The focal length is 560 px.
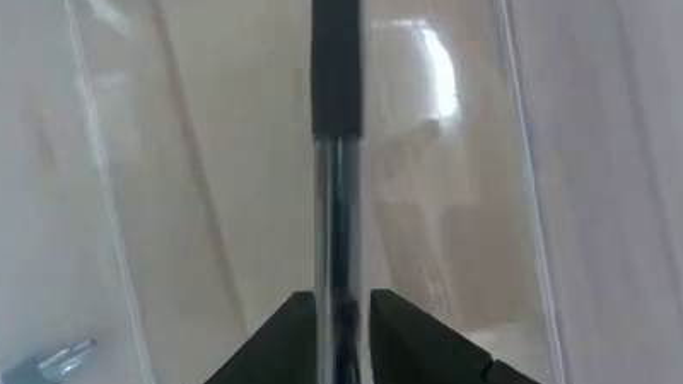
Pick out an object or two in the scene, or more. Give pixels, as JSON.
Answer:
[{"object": "pen", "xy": [335, 161]}]

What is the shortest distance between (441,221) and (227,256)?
0.203 feet

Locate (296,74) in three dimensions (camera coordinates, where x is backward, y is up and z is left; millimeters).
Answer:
(-157, 33, 13)

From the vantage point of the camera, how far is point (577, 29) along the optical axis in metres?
0.16

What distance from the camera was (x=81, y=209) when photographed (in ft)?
0.52

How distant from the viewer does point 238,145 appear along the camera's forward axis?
15.7 centimetres

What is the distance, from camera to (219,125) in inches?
6.18

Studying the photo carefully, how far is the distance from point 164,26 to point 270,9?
31 mm

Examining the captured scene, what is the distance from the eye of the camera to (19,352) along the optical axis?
0.16 metres

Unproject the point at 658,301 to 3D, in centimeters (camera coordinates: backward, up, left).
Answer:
(-16.4, -3.1, -8.9)

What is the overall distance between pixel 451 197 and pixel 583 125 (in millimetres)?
41

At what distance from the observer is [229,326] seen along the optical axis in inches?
6.29

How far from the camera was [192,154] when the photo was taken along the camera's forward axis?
0.16m

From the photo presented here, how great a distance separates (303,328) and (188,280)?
0.273 ft

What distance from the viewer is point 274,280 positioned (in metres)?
0.16
